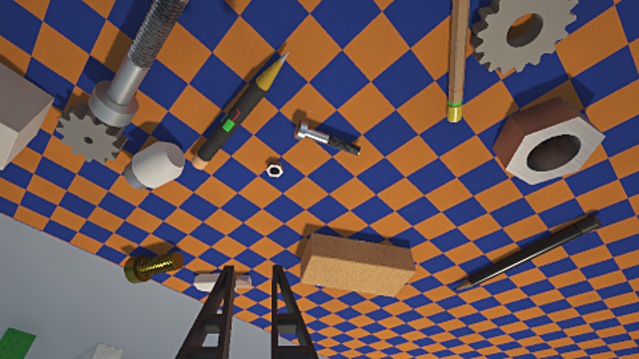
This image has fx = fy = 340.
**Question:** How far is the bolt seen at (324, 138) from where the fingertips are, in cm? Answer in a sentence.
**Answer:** Distance from the claw tips to the bolt seen at (324, 138) is estimated at 9.9 centimeters.

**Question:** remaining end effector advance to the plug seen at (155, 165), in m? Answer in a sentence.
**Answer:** Measured along the approach axis, the fingertips are short of the plug seen at (155, 165) by 0.085 meters.

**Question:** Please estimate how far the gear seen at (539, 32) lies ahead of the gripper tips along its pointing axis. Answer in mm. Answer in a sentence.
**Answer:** The approach-axis offset between the TCP and the gear seen at (539, 32) is 82 millimeters.

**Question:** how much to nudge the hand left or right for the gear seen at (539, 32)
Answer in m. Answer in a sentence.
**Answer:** Lining my fingers up with the gear seen at (539, 32) takes a sideways move of 0.124 meters to the right.

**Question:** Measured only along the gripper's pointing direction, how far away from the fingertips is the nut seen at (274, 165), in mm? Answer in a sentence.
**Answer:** The fingertips would draw level with the nut seen at (274, 165) after a forward move of 99 millimeters.

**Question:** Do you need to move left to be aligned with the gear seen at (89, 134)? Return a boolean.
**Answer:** True

